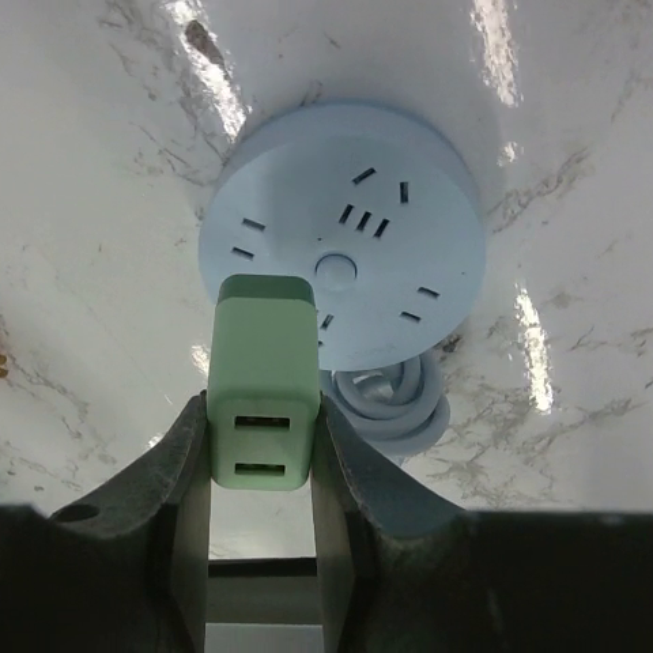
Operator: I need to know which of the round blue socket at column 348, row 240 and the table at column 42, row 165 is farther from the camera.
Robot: The table.
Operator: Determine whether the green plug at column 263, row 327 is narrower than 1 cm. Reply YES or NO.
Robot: NO.
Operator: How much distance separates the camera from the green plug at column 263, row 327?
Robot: About 133 mm.
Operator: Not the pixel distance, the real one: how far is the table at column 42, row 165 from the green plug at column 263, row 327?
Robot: About 132 mm.
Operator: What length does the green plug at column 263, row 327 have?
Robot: About 57 mm.
